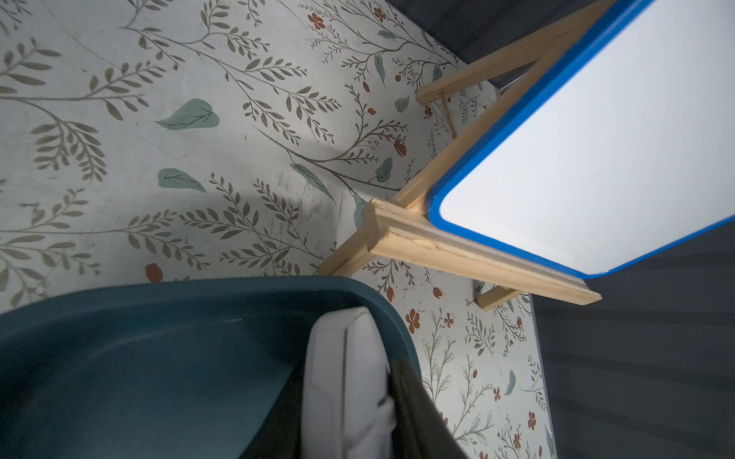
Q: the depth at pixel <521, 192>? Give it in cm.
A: 11.5cm
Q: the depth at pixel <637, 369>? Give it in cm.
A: 29.9cm
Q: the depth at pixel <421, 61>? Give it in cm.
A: 30.6cm
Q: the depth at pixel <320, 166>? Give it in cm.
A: 19.9cm
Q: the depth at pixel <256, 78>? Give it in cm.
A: 18.5cm
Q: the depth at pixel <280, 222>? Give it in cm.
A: 17.3cm
